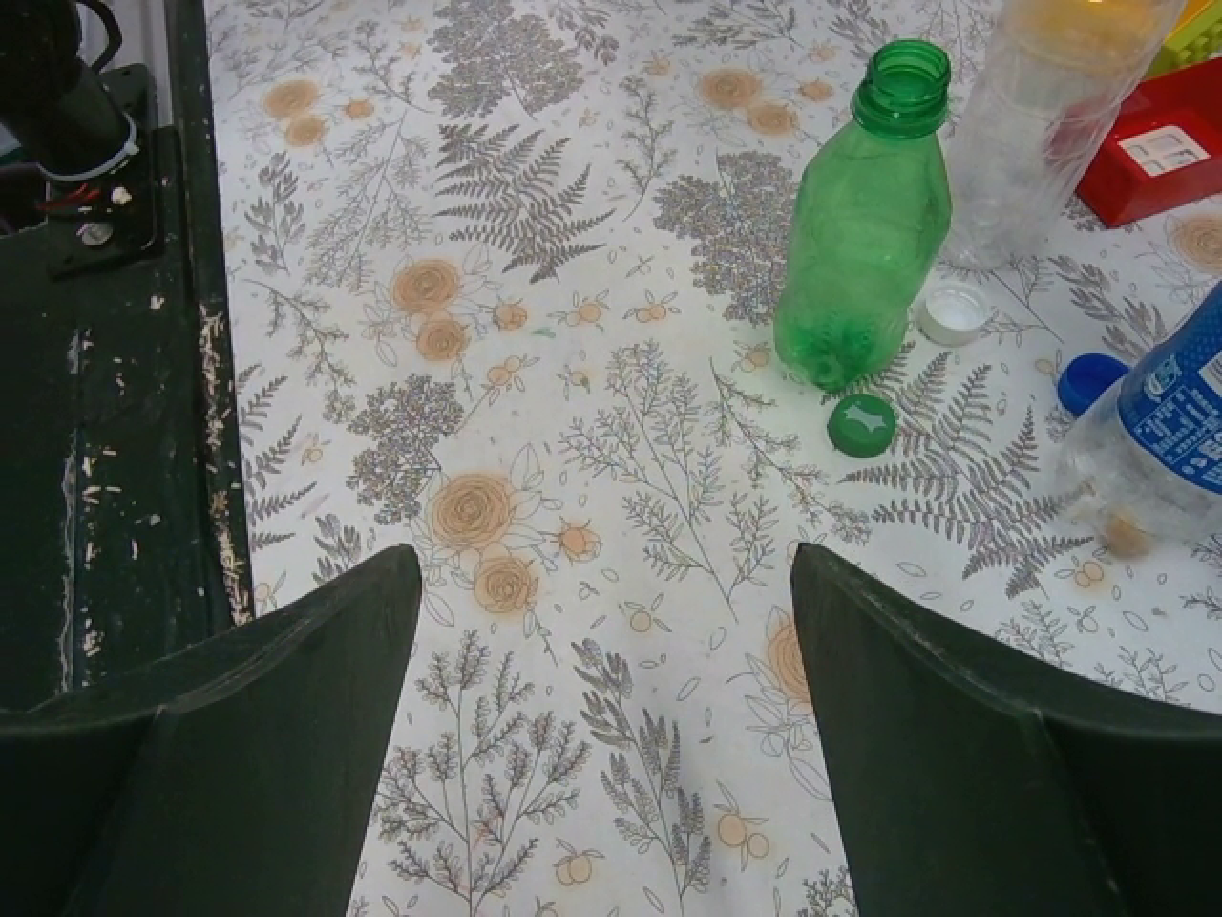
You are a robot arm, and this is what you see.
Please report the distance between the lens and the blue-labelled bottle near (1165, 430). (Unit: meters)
Approximately 0.261 m
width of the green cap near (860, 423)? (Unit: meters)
Approximately 0.031 m
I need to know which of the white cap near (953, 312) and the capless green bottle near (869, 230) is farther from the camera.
The white cap
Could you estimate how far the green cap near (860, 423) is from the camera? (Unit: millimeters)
Approximately 349 mm
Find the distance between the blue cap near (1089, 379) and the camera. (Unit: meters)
Approximately 0.351 m
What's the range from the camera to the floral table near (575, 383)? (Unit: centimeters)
Approximately 38.8 cm
